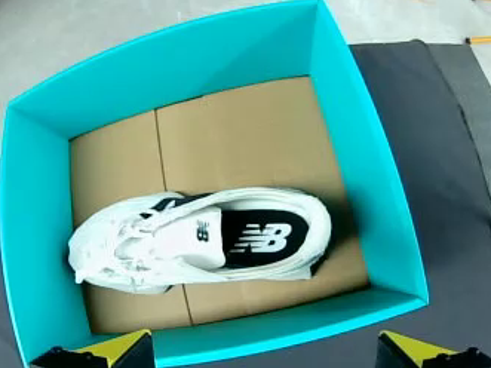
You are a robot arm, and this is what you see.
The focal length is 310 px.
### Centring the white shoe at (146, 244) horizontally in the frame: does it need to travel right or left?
right

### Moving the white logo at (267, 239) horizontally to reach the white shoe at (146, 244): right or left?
left

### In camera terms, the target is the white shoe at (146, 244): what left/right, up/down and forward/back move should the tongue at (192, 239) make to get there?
left: 1.8 inches, down: 0.2 inches and forward: 0.3 inches

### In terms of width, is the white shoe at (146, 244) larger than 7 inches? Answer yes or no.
no

